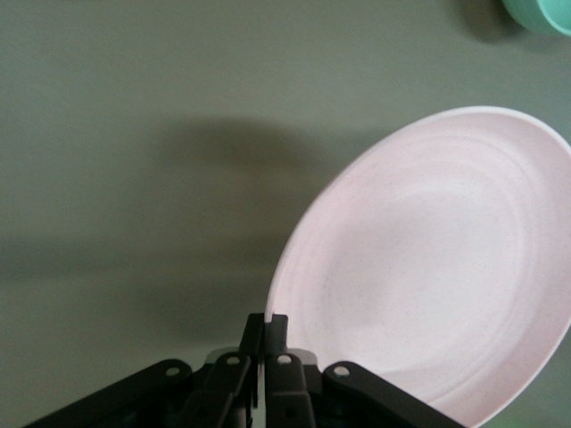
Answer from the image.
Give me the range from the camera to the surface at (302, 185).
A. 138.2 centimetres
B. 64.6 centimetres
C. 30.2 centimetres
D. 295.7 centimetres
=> C
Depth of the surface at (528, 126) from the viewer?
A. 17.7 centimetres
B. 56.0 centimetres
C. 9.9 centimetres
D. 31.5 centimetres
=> A
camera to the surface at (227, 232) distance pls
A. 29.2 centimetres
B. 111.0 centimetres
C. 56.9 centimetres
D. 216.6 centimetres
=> A
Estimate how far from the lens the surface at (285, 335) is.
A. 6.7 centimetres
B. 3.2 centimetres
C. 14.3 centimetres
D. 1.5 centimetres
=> C
